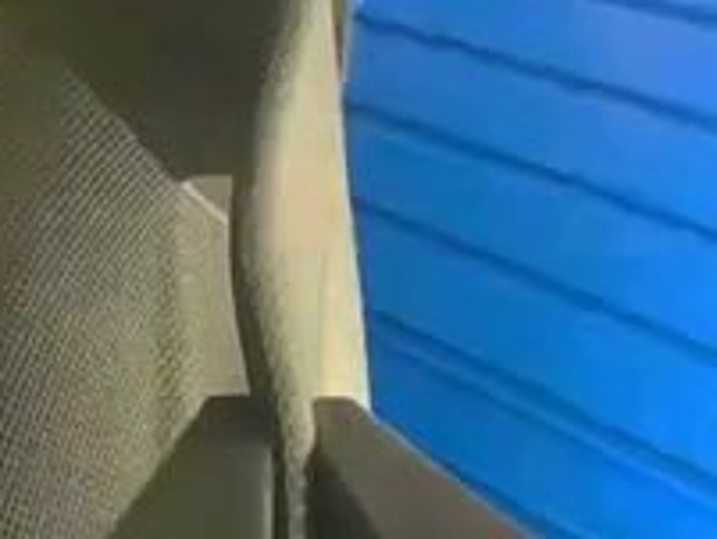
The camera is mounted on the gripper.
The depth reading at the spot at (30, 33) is 15.0 cm.
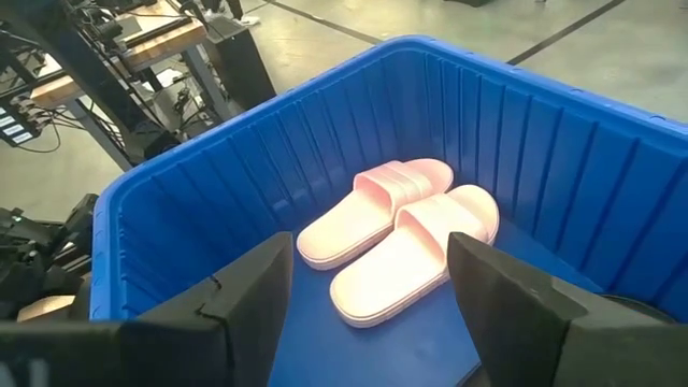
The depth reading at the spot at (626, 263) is 33.1 cm.
